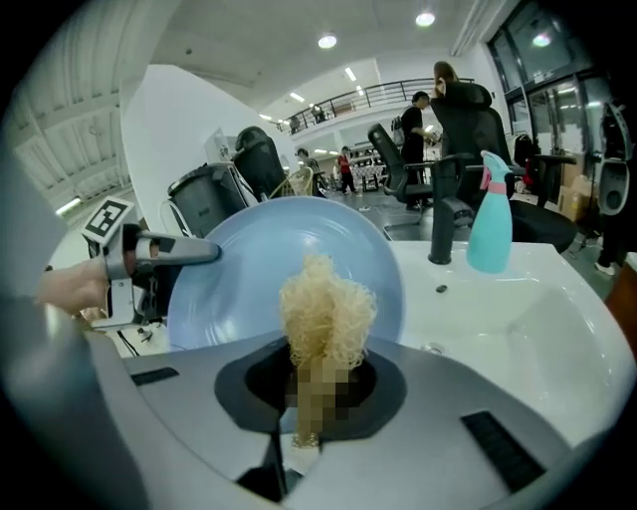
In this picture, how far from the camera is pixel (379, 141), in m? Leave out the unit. 0.964
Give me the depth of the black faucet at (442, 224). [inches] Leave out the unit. 8.2
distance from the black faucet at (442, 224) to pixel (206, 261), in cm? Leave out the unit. 36.6
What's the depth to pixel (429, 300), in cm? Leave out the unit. 22.3
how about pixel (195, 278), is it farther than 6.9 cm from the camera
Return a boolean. true
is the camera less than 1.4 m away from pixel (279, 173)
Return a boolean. true
